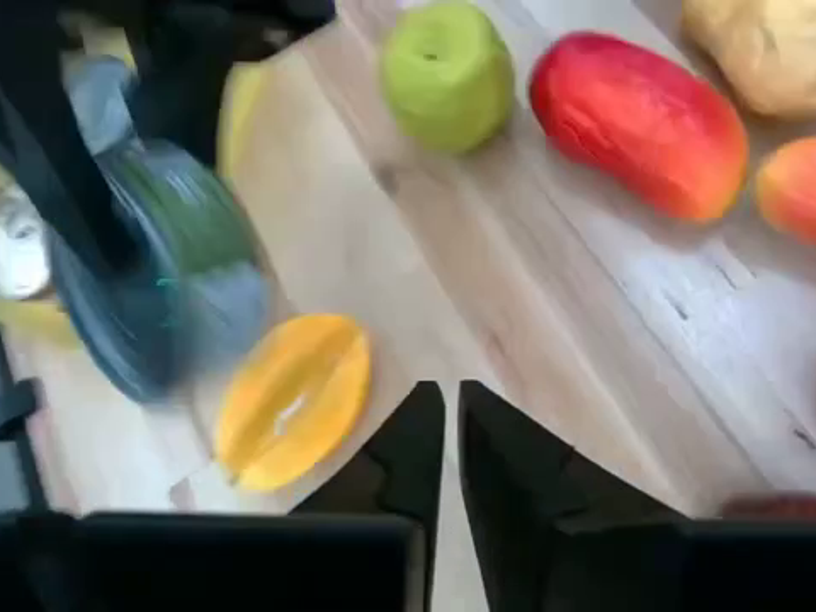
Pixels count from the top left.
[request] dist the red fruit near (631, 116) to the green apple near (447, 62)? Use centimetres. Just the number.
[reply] 9.1
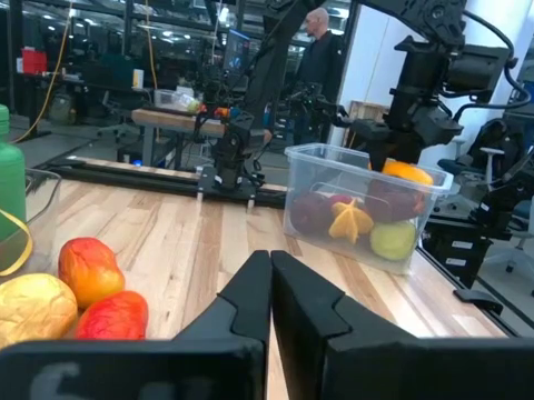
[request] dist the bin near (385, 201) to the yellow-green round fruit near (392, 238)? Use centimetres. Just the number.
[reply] 6.0
